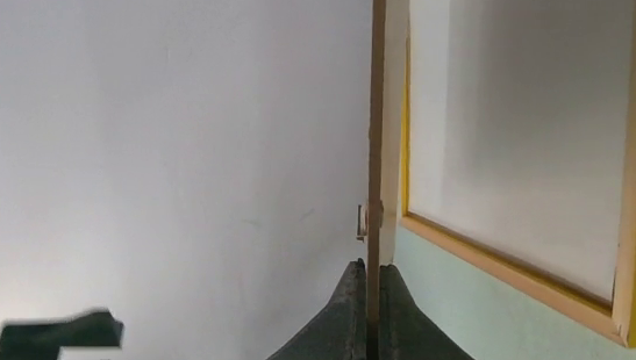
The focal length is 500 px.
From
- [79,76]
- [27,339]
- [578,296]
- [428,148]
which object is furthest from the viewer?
[79,76]

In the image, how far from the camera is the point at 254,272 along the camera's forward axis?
3.087 ft

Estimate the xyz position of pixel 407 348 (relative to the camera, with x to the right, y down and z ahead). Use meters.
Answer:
(0.015, 0.028, 0.080)

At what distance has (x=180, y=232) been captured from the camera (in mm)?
897

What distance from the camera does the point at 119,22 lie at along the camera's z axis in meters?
0.800

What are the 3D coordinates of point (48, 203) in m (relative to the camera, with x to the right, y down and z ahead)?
(-0.426, 0.040, 0.849)

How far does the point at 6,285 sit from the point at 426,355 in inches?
37.89

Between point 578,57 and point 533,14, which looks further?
point 533,14

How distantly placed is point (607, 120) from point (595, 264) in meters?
0.100

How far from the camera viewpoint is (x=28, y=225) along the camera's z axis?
33.60 inches

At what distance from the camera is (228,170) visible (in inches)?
34.79

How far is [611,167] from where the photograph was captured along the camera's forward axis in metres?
0.316

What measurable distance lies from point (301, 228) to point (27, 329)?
521 mm

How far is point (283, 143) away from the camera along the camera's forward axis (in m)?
0.888

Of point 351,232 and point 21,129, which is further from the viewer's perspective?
point 351,232

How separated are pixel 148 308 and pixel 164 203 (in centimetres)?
20.0

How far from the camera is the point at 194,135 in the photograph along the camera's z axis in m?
0.860
